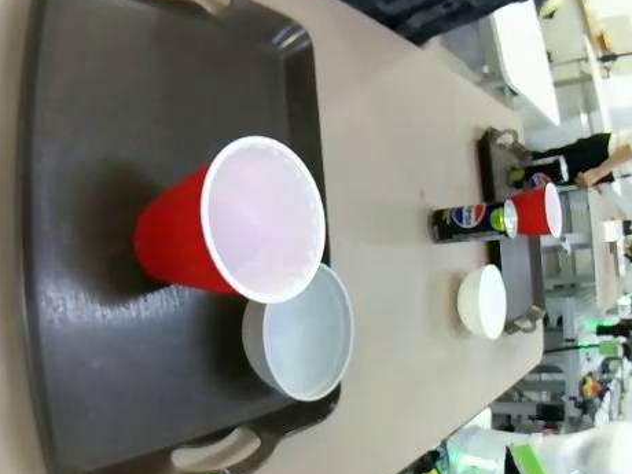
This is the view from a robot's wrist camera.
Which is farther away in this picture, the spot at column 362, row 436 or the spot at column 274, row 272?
The spot at column 362, row 436.
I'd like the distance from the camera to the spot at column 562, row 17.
3749 millimetres.
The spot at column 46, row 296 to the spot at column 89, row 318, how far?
37 millimetres.
